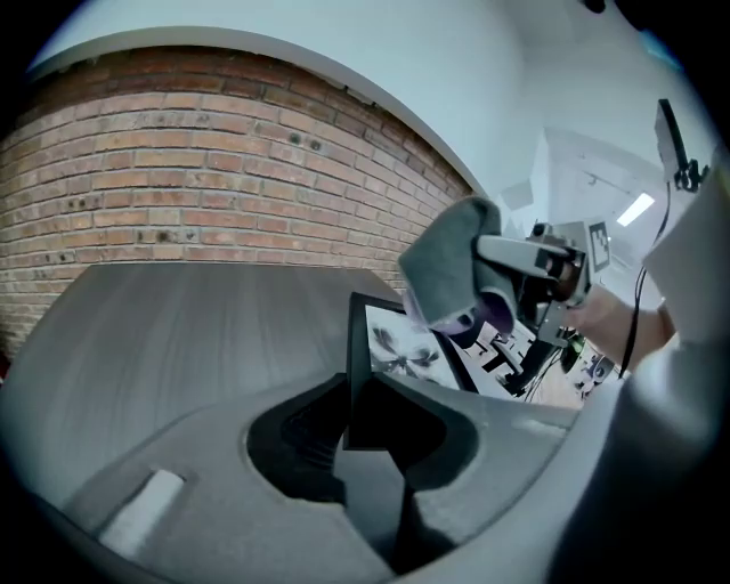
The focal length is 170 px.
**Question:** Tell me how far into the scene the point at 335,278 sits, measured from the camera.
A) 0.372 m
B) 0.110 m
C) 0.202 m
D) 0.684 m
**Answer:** D) 0.684 m

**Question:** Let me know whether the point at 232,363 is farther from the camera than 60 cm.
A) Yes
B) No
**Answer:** B) No

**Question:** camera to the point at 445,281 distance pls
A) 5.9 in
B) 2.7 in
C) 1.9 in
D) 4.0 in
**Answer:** A) 5.9 in

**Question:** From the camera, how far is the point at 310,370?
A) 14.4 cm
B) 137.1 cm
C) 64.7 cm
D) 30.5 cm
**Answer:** D) 30.5 cm

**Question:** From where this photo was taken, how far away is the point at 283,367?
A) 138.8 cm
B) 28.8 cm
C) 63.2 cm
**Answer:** B) 28.8 cm

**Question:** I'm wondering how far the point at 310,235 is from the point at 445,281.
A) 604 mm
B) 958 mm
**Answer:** A) 604 mm

